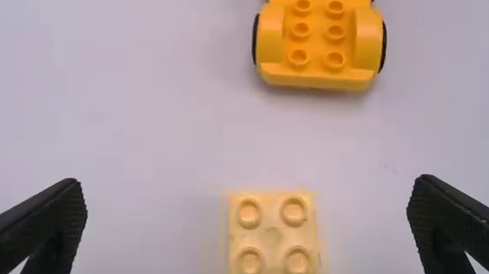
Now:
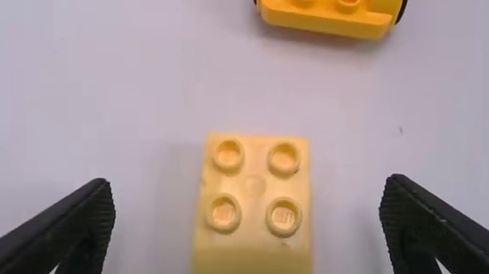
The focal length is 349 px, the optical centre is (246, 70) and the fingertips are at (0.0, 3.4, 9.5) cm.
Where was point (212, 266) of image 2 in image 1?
out of view
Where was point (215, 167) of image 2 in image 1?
[239, 224]
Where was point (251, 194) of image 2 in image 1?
[270, 245]
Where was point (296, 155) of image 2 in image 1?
[303, 206]
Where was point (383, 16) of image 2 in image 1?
[366, 72]
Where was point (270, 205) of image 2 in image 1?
[286, 254]
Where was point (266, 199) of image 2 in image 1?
[283, 248]
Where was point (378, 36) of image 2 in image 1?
[365, 87]
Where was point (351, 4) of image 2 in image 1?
[338, 65]
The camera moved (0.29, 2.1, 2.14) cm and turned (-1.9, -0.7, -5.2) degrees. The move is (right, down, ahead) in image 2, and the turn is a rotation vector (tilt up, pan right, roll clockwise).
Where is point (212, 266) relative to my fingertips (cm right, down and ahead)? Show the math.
Same point in image 1: out of view, so can't triangulate
Estimated depth ≈ 9.0 cm
Right of the camera = (x − centre x) × depth ÷ focal length = (212 − 246) × 9.0 ÷ 349 = -0.9 cm
Down from the camera = (y − centre y) × depth ÷ focal length = (266 − 70) × 9.0 ÷ 349 = 5.1 cm
Offset = (right, down, depth) − fingertips = (-0.9, 5.1, 9.0) − (0.0, 3.4, 9.5) = (-0.9, 1.7, -0.5) cm
Would closing now pinch that exact spot? maybe
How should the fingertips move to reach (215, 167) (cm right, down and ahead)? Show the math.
Same point in image 1: (239, 224)
Lens distortion: small
With the camera's turn undone = (239, 224) rotated by (1.9, 0.7, 5.2) degrees = (230, 209)
Shift in y = 209 − 167 = 42 px
Pixels from centre = 209 − 70 = 139 px
Depth = (focal length × move down − pixels from centre × move ahead) ÷ shift = (349 × 2.1 − 139 × 2.14) ÷ 42 = (732.9 − 297.46) ÷ 42 = 435.44 ÷ 42 = 10.4 cm
Right of the camera = (x − centre x) × depth ÷ focal length = (215 − 246) × 10.4 ÷ 349 = -0.9 cm
Down from the camera = (y − centre y) × depth ÷ focal length = (167 − 70) × 10.4 ÷ 349 = 2.9 cm
Offset = (right, down, depth) − fingertips = (-0.9, 2.9, 10.4) − (0.0, 3.4, 9.5) = (-0.9, -0.5, 0.9) cm
Would closing now pinch that exact spot? maybe
